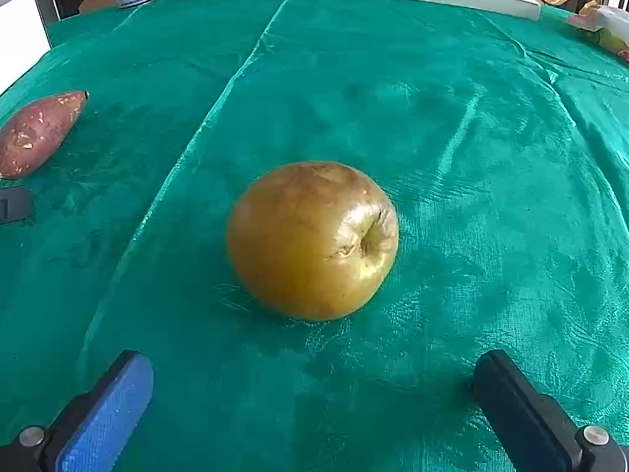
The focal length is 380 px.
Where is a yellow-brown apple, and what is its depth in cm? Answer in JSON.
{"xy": [313, 241], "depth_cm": 9.5}
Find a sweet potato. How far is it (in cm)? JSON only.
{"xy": [37, 134], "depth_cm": 17.8}
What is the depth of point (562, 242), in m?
0.141
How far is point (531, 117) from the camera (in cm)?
20.3
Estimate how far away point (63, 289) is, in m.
0.137
